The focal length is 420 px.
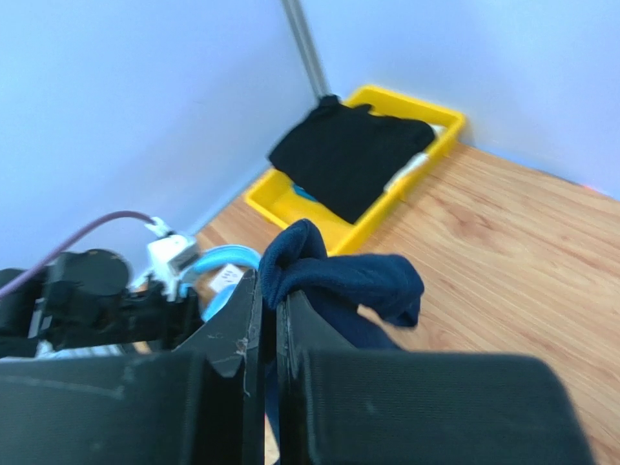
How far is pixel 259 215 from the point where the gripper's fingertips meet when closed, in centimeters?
72.5

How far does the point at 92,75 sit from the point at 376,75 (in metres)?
0.542

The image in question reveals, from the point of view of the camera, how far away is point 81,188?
0.747m

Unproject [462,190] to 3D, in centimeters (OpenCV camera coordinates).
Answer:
(26.5, -7.3, 75.5)

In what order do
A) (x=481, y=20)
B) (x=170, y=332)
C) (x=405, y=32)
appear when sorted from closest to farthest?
(x=170, y=332)
(x=481, y=20)
(x=405, y=32)

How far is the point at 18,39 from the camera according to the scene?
590mm

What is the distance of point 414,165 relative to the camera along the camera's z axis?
0.730 metres

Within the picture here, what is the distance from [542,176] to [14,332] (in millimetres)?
778

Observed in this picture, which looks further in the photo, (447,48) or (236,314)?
(447,48)

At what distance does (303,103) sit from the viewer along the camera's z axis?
3.351 feet

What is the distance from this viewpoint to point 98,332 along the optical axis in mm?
418

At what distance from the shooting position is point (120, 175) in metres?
0.786

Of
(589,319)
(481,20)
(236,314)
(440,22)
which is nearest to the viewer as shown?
(236,314)

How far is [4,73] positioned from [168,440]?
0.774 metres

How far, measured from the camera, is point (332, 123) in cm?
84.0

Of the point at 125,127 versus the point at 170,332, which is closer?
the point at 170,332

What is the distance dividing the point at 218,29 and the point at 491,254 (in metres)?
0.641

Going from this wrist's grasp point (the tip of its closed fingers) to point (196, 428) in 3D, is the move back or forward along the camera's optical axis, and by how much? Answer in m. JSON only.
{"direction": "back", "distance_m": 0.115}

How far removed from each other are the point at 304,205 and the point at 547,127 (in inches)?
16.89

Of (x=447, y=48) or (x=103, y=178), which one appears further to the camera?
(x=103, y=178)

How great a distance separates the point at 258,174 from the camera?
0.998m

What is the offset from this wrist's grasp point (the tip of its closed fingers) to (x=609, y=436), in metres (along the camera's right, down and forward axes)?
(0.355, 0.217, 0.356)

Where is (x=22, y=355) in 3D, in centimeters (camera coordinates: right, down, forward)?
(-28.1, 12.1, 38.2)

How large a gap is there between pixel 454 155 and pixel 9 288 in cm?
73.4

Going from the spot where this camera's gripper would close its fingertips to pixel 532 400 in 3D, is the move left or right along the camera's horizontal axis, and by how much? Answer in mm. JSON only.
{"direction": "right", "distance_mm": 31}

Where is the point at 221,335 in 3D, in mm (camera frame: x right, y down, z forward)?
(-19, 21, 85)

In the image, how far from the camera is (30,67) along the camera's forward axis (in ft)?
2.016
